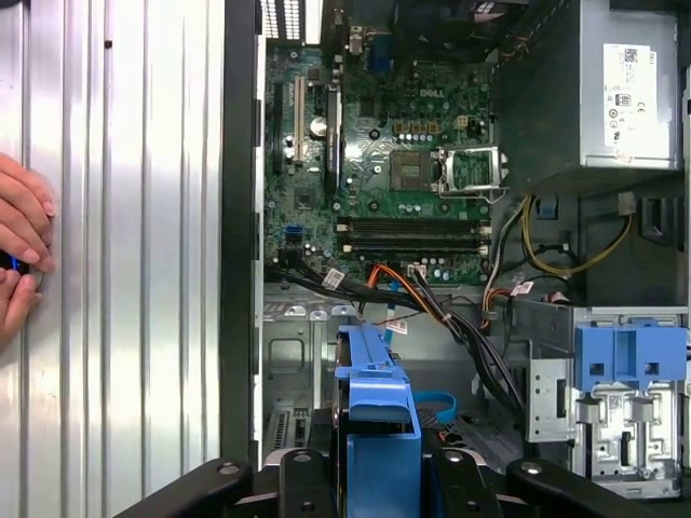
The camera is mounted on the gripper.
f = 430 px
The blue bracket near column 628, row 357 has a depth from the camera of 31.2 centimeters.
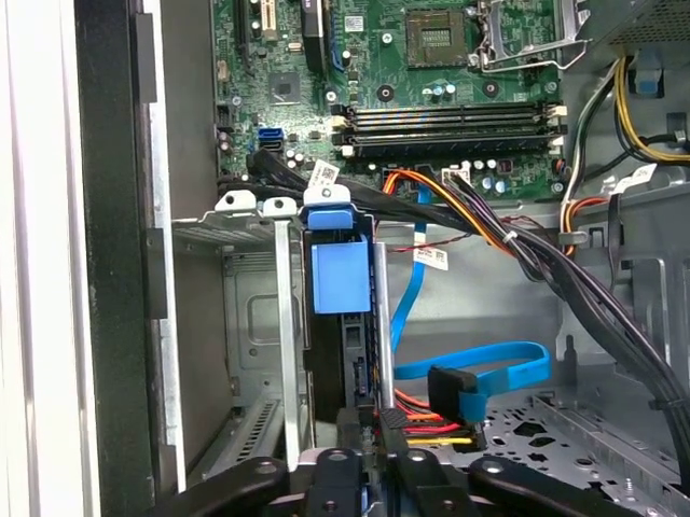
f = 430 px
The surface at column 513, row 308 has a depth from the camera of 32.2 centimeters.
